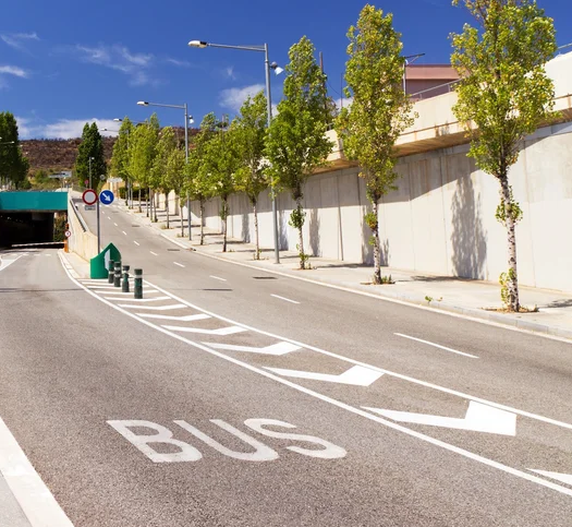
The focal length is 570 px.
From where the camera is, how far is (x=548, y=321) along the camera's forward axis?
12.4 m

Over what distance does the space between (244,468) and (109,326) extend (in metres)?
7.98

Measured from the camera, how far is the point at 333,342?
424 inches

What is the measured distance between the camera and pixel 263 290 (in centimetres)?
1906

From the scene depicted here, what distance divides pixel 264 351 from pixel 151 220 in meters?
58.1

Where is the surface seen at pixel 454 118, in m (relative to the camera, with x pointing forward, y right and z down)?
(19.66, 5.76, -4.94)

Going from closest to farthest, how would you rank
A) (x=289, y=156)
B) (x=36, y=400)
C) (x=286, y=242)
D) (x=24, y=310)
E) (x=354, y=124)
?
(x=36, y=400), (x=24, y=310), (x=354, y=124), (x=289, y=156), (x=286, y=242)

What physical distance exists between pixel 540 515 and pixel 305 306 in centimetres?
1167

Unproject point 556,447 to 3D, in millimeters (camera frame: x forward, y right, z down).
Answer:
(5514, 2582, 1761)

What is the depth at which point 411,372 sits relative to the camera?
8.50m

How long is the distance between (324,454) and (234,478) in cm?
96

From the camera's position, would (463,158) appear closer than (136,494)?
No

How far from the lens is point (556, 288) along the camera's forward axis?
56.8 feet

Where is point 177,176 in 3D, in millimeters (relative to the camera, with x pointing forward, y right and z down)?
(49574, -9480, -7577)

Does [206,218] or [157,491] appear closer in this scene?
[157,491]

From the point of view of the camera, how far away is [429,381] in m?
8.01

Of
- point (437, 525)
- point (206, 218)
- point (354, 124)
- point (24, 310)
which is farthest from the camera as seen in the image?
point (206, 218)

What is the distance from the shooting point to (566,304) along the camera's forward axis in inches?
577

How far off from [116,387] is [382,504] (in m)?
4.34

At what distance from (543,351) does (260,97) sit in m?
24.6

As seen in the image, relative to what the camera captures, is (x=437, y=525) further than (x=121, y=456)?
No

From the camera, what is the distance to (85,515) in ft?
13.3

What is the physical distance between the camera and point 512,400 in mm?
7101
